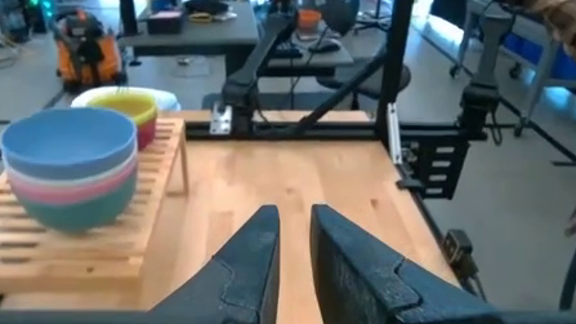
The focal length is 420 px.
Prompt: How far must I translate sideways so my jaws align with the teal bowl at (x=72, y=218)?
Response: 22.0 cm to the left to line up with the teal bowl.

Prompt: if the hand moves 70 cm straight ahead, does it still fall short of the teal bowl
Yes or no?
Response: no

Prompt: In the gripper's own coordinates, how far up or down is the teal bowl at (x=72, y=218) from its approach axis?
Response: For the arm to point straight at the teal bowl at (x=72, y=218), its up/down shift in gripper coordinates is 17.6 cm down.

